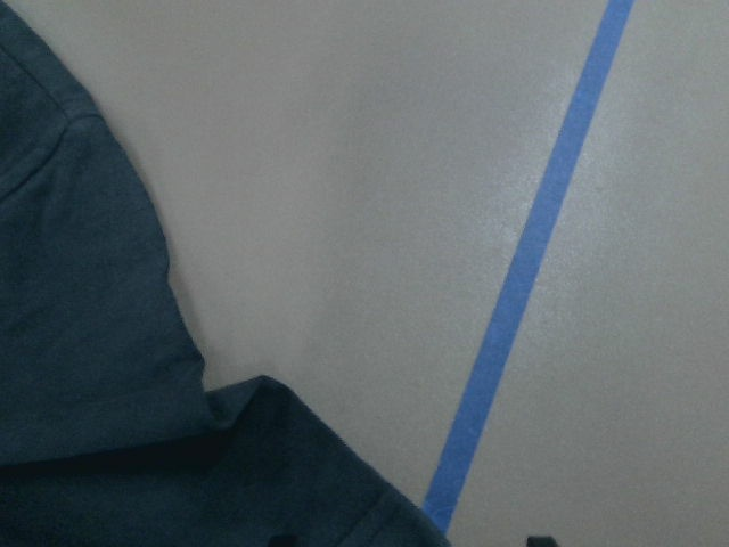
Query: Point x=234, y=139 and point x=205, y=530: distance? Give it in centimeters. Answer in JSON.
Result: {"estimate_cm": 14.1}
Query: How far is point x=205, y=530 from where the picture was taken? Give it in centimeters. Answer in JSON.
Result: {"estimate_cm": 16.4}
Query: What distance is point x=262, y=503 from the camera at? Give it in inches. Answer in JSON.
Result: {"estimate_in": 6.5}
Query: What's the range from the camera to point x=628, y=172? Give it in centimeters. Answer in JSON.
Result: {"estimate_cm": 20.4}
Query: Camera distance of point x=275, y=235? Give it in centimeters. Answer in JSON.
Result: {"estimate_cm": 19.7}
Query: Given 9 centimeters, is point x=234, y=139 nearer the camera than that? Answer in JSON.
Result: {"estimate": false}
